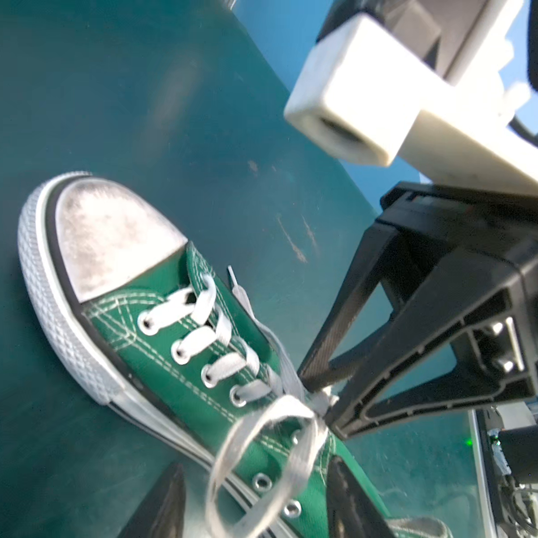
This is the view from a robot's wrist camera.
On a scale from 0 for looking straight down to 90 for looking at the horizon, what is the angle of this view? 55 degrees
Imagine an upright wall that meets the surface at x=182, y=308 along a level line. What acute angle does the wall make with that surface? 88 degrees
